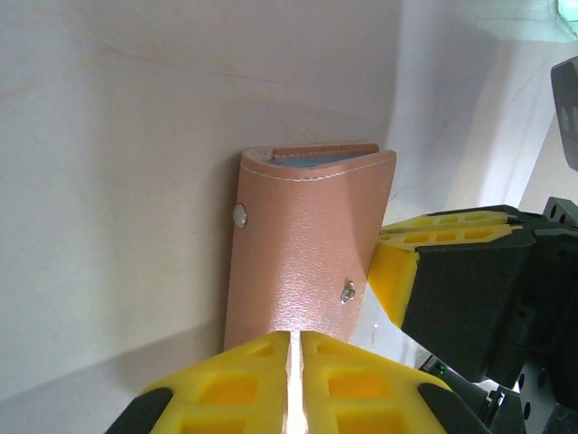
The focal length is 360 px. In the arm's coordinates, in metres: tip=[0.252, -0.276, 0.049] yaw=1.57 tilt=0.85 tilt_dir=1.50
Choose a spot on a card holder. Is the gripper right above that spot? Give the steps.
Card holder: pixel (307, 239)
Spot straight below the gripper: (249, 317)
Error right in the image ≈ 0.019 m
Error up in the image ≈ 0.021 m
Image right, in the arm's axes = (cos(yaw), sin(yaw)) = (cos(1.57), sin(1.57)) = (0.001, 1.000)
Image up, in the arm's axes = (-sin(yaw), cos(yaw)) = (-1.000, 0.001)
Move = error right · image right + error up · image up = 0.019 · (0.001, 1.000) + 0.021 · (-1.000, 0.001) = (-0.021, 0.019) m
Goal = tip + move = (0.252, -0.276) + (-0.021, 0.019) = (0.231, -0.257) m
Distance to move = √((-0.021)² + 0.019²) = 0.028 m
Lined up (within 0.02 m)? 0.028 ≥ 0.02, so no
